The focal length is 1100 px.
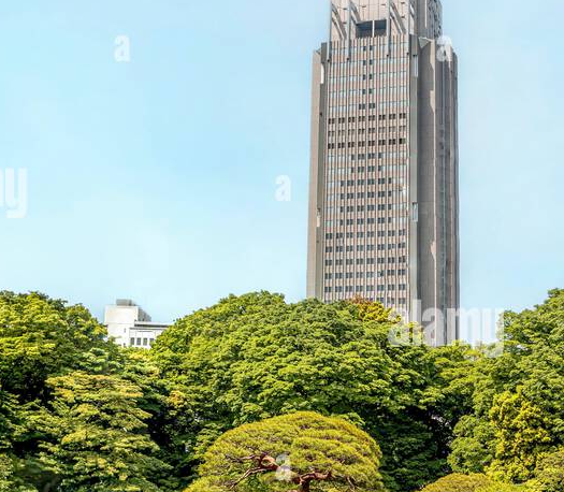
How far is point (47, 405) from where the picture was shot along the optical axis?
46.3 m

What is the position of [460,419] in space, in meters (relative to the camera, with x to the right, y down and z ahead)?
(7.18, 7.01, 43.93)

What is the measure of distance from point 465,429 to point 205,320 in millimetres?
15448

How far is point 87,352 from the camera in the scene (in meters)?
46.4

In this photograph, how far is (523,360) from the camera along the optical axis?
3885 centimetres

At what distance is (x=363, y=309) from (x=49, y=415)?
32.0 meters

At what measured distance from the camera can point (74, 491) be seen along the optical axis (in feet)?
142

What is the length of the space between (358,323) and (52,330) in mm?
12474

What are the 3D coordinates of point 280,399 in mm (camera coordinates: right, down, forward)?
(-58, 5668, 40946)

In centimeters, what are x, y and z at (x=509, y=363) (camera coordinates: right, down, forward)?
(839, 431, 4004)

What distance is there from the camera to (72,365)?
46428mm

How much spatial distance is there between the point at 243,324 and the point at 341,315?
14.1 feet

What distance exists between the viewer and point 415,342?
53060 mm

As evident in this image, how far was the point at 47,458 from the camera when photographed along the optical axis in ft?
138

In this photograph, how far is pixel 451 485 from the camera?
30.6 metres

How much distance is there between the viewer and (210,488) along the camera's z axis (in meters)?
31.2
